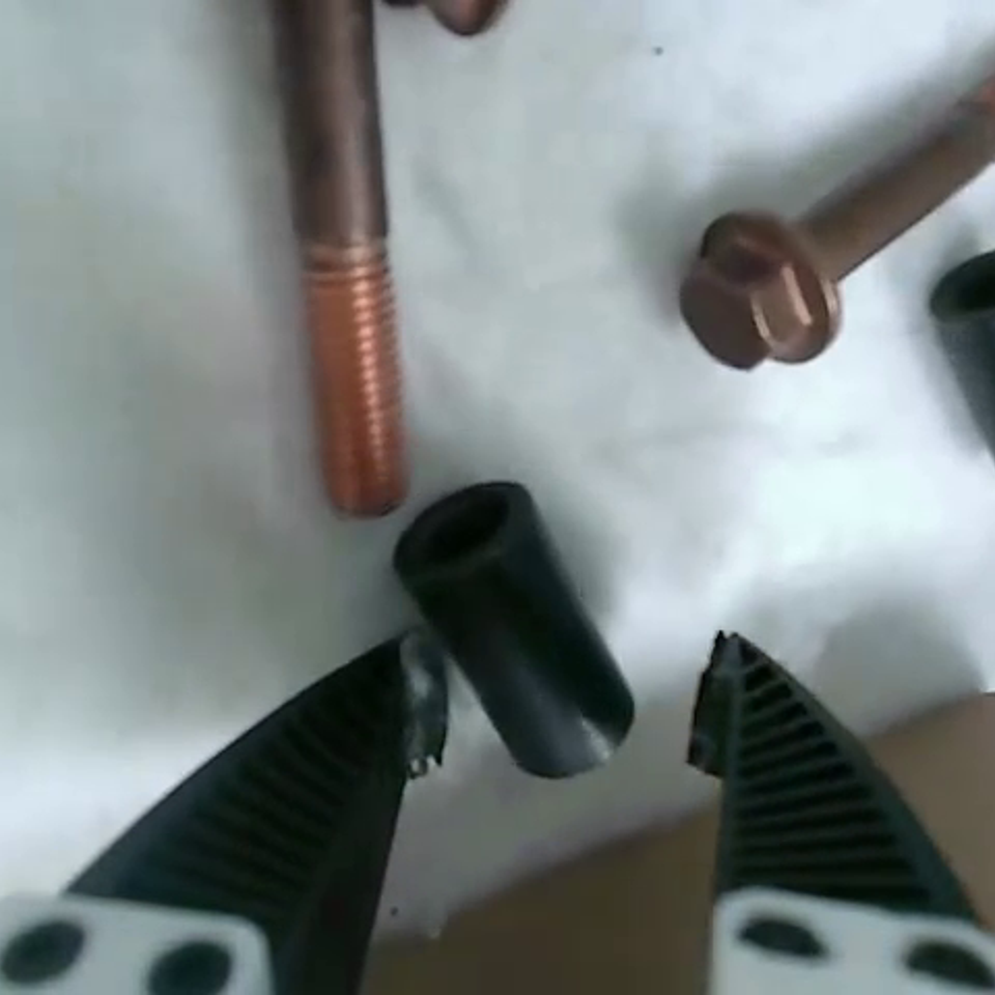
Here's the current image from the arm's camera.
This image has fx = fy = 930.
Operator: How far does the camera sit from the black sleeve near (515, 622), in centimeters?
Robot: 11.1 cm
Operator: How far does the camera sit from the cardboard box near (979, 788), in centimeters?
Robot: 14.6 cm
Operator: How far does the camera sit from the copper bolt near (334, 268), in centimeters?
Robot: 9.7 cm
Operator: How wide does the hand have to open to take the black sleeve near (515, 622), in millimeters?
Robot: 17 mm
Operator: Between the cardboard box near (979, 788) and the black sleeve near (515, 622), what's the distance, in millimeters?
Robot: 87 mm
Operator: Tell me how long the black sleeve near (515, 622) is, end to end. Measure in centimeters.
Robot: 4.0 cm
